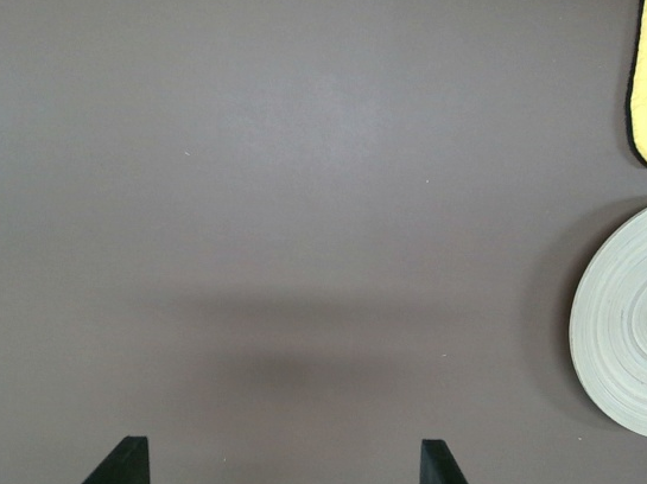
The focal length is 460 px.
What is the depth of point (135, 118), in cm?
52.7
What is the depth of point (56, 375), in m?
0.58
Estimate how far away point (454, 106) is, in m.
0.52
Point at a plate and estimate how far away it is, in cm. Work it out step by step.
Location: (629, 331)
Edge pixels: (630, 218), (630, 428)
Size in pixels = 428 - 218 = 210 px
Physical size ≈ 25.2 cm
Distance = focal length × physical size / size in pixels = 460 × 25.2 / 210 = 55.2 cm
